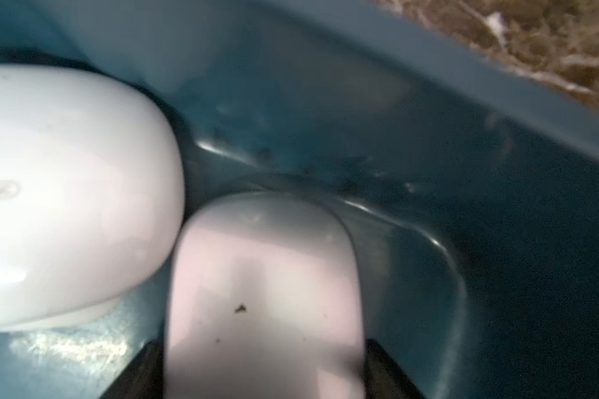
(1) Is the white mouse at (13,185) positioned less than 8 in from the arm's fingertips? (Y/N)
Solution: Y
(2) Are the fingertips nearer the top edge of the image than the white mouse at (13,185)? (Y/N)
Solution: N
